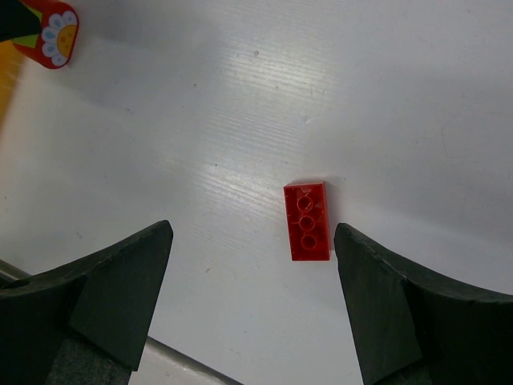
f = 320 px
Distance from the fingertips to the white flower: 29.6 centimeters.
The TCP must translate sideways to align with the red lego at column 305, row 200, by 4.0 centimeters to the right.
